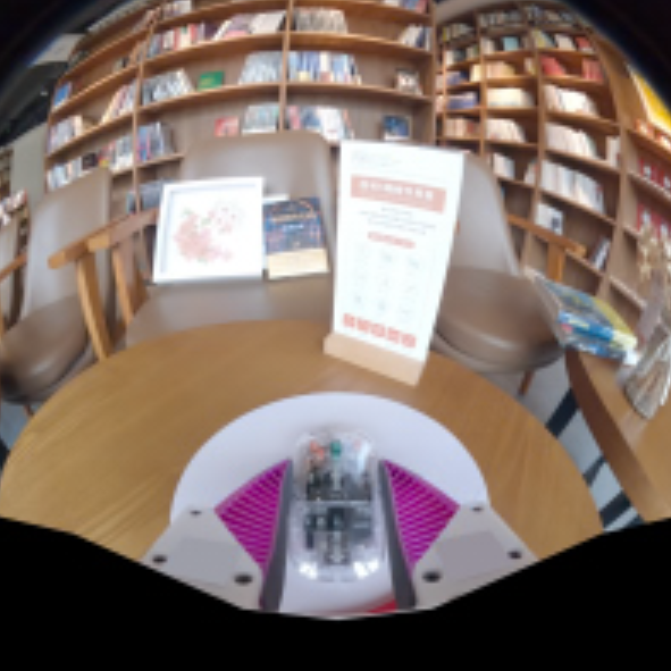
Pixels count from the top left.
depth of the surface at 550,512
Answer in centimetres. 16.3 cm, roughly.
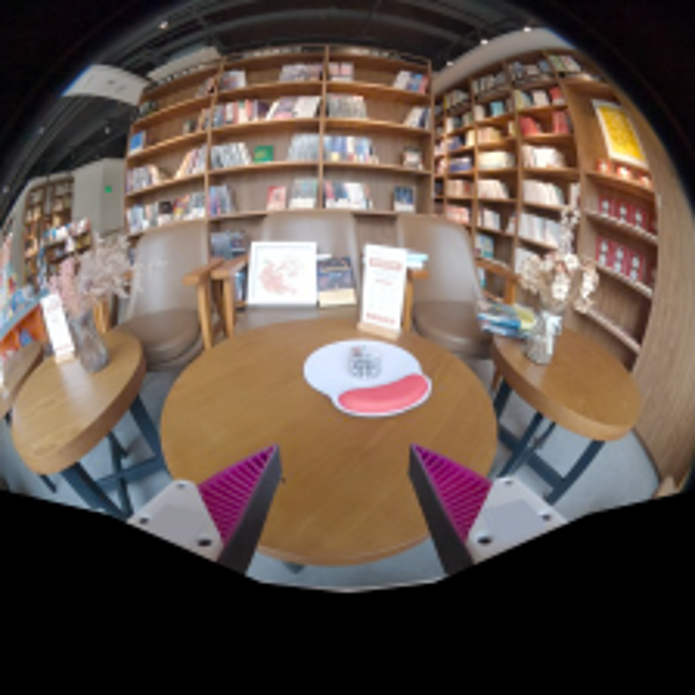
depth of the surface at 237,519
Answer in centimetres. 7.9 cm, roughly.
